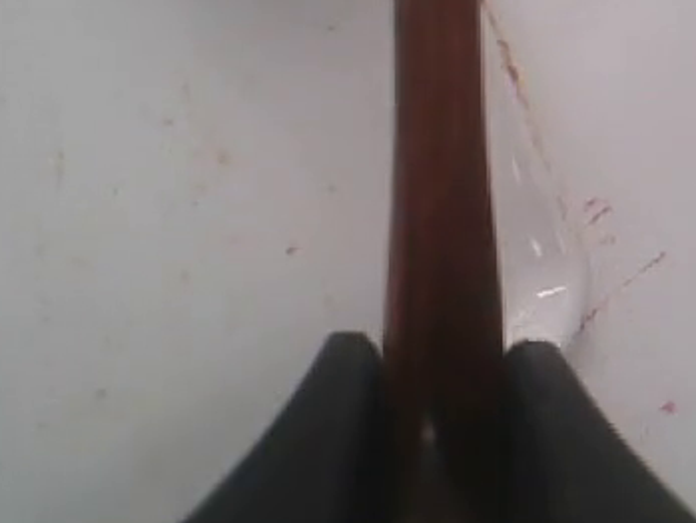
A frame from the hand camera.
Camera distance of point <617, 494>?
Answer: 8.2 centimetres or so.
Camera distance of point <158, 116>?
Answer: 22.4 centimetres or so.
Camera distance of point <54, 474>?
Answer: 23.4 centimetres or so.
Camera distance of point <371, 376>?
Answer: 11.0 centimetres or so.
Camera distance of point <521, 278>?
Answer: 27.6 centimetres or so.
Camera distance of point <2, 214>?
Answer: 21.7 centimetres or so.
